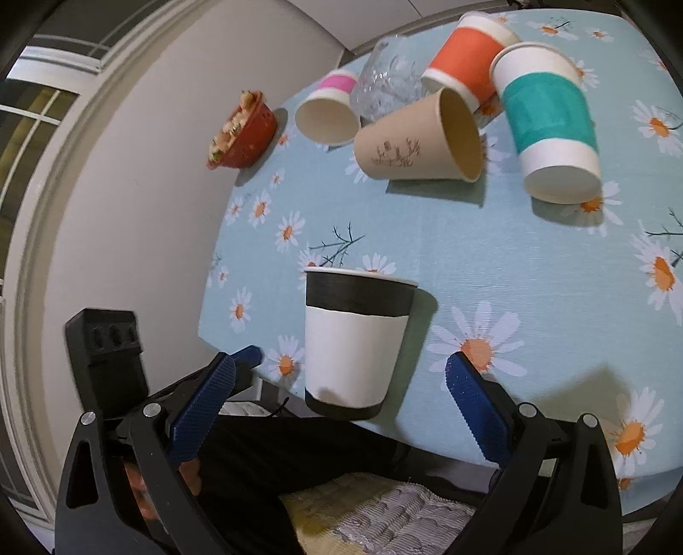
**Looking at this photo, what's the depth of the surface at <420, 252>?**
about 190 mm

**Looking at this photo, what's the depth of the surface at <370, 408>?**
about 161 mm

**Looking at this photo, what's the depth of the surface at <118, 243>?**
about 510 mm

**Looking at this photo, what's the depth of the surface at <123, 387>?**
about 142 mm

